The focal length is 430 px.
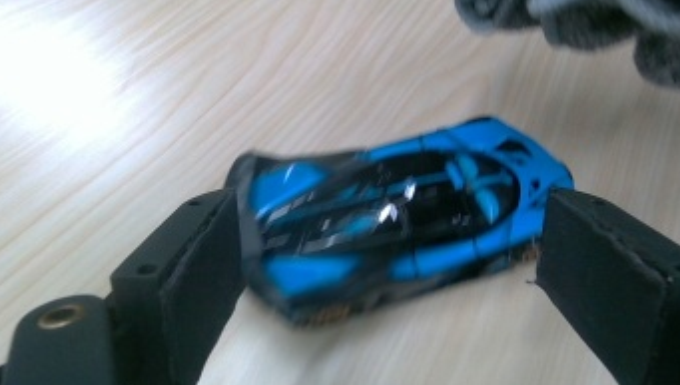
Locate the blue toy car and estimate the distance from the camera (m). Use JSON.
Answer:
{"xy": [393, 218], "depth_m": 0.164}

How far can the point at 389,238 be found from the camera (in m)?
0.160

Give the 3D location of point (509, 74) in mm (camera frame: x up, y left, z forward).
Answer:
(70, -101, 254)

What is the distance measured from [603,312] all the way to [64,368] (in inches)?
3.09

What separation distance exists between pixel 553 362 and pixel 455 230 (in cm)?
6.2

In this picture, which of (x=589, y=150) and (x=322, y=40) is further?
(x=322, y=40)

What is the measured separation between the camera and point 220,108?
23.3 centimetres

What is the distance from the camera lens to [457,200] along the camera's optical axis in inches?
6.75

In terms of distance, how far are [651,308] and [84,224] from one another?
204 mm

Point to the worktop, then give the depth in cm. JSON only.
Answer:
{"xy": [122, 148], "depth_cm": 21.6}

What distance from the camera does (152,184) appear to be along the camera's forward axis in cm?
20.4

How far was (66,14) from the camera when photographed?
0.900ft

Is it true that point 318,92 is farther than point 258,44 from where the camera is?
No

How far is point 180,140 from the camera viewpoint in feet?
0.720

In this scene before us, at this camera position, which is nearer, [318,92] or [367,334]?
[367,334]

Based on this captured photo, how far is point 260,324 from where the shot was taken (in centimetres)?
16.9

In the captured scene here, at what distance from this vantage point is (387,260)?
157 mm

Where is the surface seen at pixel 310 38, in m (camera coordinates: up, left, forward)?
(0.095, 0.018, 0.267)

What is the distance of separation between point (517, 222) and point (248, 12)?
213mm
